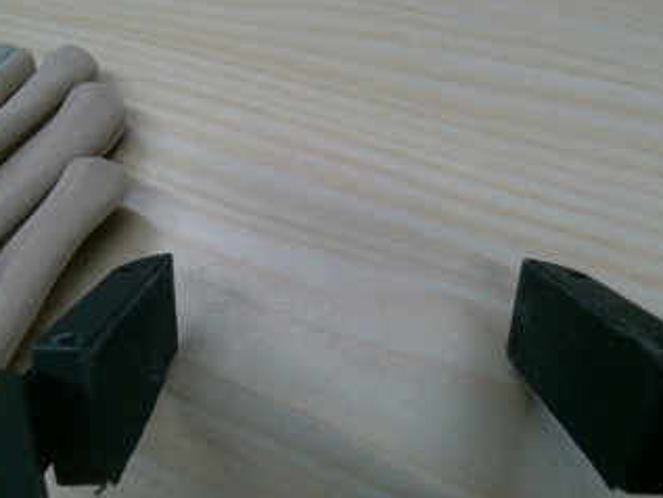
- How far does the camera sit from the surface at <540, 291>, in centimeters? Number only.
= 8.3
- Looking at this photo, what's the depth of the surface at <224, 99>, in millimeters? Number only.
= 142
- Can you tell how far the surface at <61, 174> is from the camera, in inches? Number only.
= 4.4
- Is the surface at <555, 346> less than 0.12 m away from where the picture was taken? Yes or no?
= Yes
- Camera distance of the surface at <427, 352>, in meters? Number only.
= 0.108
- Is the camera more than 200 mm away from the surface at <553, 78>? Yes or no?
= No
